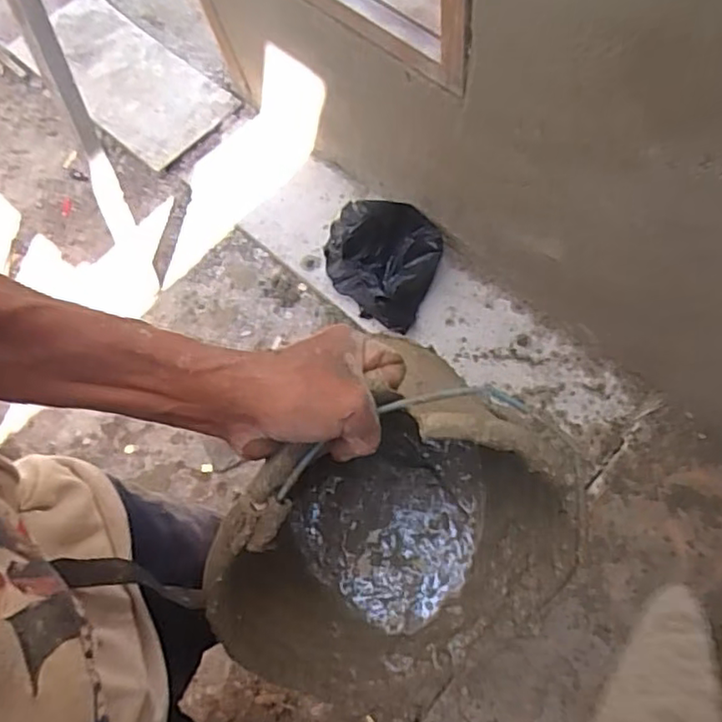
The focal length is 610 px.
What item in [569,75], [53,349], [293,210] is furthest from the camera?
[293,210]

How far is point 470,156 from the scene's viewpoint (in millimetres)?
1172

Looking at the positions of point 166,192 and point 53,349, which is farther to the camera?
point 166,192

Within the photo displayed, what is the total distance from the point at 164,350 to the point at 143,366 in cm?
1.5

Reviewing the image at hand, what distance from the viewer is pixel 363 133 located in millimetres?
1400

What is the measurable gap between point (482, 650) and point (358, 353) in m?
0.329

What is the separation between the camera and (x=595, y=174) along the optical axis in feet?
3.047

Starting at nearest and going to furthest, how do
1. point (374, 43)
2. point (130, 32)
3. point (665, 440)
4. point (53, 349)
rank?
point (53, 349) → point (374, 43) → point (665, 440) → point (130, 32)

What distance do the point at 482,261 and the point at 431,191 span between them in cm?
21.5

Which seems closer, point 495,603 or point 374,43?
point 495,603

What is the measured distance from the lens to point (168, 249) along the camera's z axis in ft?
5.614

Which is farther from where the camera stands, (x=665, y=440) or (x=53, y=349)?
(x=665, y=440)

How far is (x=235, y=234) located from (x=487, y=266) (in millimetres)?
653

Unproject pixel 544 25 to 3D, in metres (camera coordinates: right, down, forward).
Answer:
(0.246, -0.448, 0.786)

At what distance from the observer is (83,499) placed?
46.8 centimetres

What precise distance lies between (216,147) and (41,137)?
1.689 ft

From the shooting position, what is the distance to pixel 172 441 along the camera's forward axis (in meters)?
1.487

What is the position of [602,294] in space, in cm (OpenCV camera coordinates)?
(49.6, -13.8, 121.4)

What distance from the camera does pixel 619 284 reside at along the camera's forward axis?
3.726ft

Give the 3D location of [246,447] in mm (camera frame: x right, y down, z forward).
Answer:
(-69, 53, 393)

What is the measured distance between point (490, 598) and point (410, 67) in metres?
0.886

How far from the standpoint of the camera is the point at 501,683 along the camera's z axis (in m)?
1.211

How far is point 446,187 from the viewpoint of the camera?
1345 millimetres
